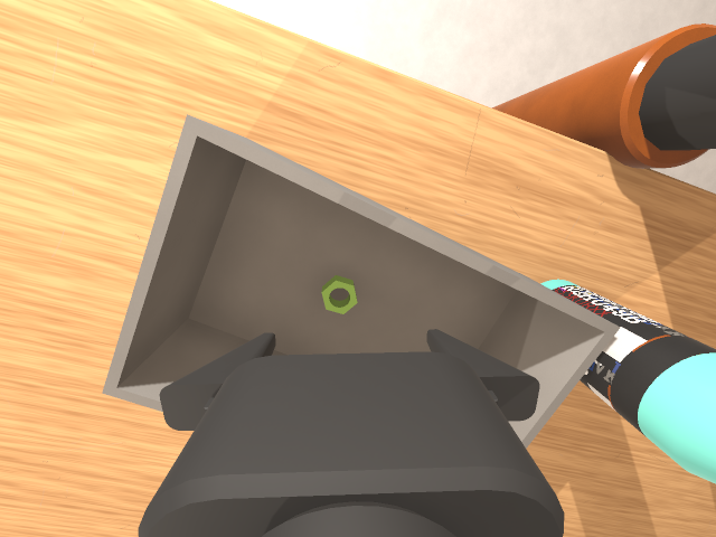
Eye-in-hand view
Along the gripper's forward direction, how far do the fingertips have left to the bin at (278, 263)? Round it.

8 cm.

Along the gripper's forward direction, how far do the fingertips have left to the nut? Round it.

8 cm.

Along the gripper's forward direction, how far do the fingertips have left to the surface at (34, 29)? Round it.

8 cm.

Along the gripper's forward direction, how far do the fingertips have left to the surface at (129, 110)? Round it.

8 cm.

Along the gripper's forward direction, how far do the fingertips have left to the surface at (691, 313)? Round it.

10 cm.

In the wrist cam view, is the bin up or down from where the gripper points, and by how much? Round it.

Up 2 cm.

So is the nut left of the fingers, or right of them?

Left.

